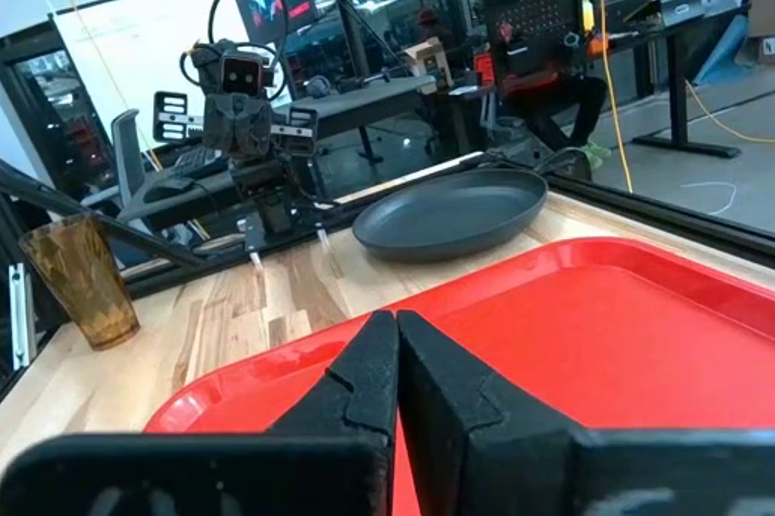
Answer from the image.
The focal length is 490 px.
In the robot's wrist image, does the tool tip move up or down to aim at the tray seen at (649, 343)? Down
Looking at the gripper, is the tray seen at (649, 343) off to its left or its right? Right
